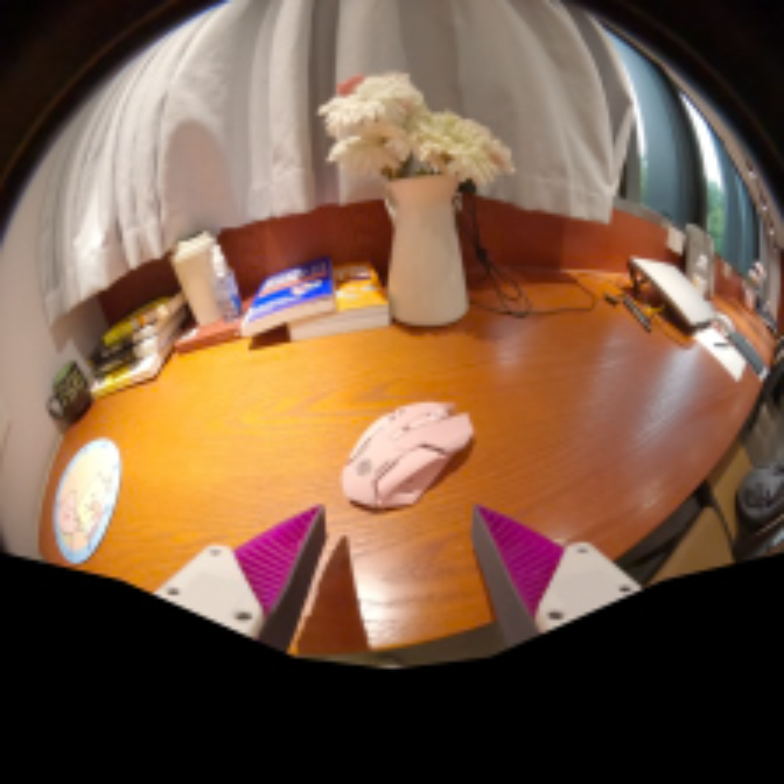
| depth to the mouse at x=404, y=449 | 22.9 cm. |
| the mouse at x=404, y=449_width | 6.8 cm. |
